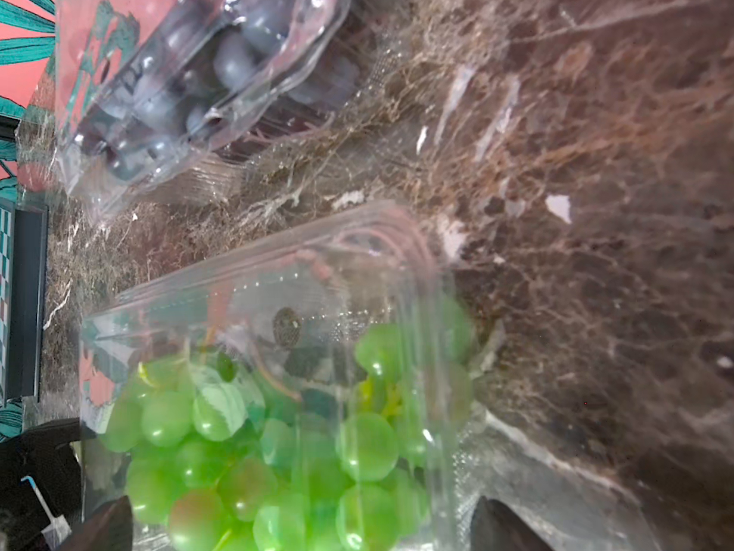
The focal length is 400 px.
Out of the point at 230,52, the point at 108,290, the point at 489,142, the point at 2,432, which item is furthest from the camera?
the point at 2,432

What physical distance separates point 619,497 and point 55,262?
0.541 meters

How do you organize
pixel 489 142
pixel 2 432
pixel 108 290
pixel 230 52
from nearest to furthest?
pixel 230 52, pixel 489 142, pixel 108 290, pixel 2 432

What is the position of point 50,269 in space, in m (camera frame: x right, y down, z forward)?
(-0.393, -0.008, 0.438)

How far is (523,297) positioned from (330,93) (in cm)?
9.0

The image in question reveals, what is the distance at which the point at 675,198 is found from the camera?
0.110 meters

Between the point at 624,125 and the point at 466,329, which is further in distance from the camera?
the point at 466,329

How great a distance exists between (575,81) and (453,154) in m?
0.036

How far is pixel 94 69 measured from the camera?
0.133 meters

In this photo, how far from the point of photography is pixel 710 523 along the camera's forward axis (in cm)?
10.3

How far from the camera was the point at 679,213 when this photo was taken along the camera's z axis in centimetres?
10.9

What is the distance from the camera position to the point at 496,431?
0.130m

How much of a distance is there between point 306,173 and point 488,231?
8.5 cm

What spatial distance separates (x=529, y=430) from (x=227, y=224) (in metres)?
0.168

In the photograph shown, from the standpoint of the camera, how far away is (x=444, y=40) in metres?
0.145

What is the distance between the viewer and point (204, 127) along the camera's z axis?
4.76 inches

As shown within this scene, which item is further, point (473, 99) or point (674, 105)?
point (473, 99)

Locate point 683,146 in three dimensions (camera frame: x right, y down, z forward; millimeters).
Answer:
(72, -28, 109)

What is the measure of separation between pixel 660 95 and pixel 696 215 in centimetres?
2.8

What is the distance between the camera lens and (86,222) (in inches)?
14.30

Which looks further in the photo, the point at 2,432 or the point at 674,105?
the point at 2,432

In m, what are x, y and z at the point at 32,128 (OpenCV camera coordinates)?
(-0.481, -0.199, 0.508)

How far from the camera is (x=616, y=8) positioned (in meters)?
0.118
